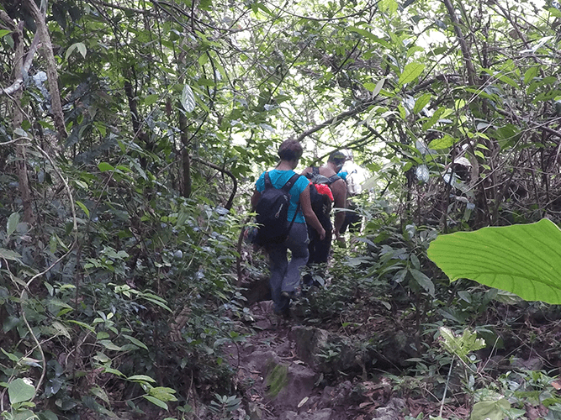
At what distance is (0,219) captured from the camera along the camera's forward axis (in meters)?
2.47

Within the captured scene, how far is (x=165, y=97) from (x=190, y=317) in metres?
1.42

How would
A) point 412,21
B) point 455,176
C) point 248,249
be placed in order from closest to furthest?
point 455,176
point 412,21
point 248,249

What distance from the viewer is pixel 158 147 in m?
3.49

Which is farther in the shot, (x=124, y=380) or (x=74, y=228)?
(x=124, y=380)

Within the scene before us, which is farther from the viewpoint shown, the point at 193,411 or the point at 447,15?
the point at 447,15

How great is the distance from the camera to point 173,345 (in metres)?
3.25

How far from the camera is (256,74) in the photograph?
15.7 feet

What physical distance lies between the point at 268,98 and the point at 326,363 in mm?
1949

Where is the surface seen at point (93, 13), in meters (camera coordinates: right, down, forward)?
(-1.23, -1.29, 3.40)

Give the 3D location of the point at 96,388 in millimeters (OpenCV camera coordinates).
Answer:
(-828, 804, 2312)

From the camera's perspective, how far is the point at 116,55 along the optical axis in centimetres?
322

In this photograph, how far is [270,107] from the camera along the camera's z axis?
3.56 m

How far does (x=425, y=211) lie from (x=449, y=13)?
1.51m

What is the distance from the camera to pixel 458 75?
12.8 ft

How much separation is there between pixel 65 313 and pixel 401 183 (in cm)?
256

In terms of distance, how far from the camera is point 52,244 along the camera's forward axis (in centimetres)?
211

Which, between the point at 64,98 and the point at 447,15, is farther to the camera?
the point at 447,15

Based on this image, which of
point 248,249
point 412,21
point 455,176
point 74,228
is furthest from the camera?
point 248,249

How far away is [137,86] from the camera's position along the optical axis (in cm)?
355

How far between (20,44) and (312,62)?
2950 millimetres

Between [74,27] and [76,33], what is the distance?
10 centimetres

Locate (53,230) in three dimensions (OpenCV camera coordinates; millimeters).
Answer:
(-1060, 96, 2406)
